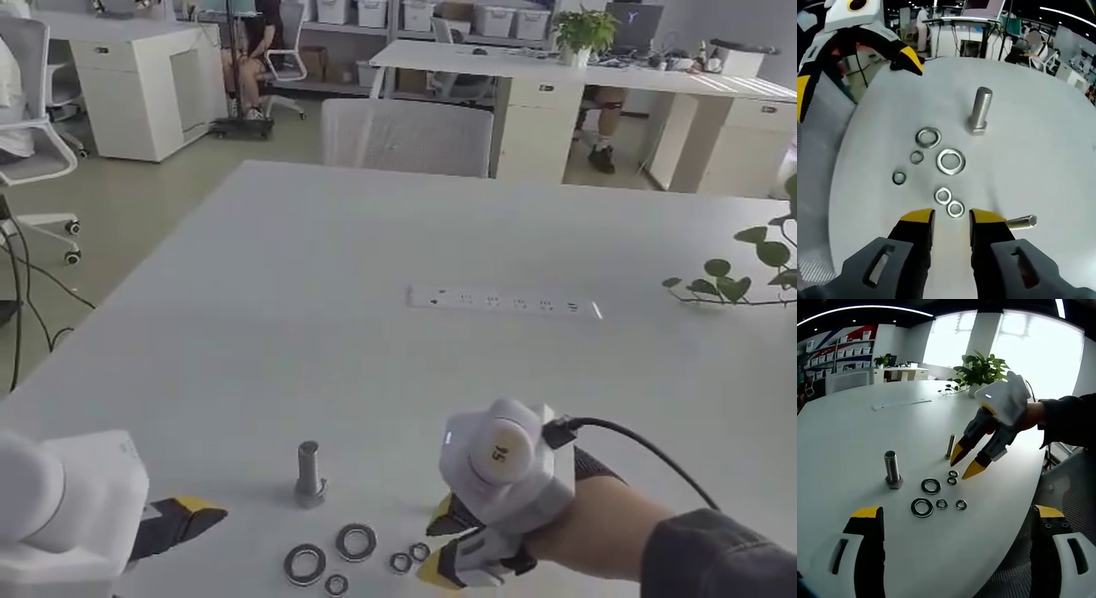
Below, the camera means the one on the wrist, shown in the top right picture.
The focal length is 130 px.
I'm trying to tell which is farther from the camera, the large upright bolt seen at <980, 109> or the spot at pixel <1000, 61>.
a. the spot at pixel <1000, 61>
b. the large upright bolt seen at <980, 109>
a
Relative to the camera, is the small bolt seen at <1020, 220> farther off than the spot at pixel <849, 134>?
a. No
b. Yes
a
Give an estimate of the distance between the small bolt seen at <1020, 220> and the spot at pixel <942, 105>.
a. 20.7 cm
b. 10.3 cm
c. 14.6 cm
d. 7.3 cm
a
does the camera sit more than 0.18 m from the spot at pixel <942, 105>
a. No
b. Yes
b
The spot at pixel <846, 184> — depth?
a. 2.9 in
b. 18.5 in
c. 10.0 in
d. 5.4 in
d
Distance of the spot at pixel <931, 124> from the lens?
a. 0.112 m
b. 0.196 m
b
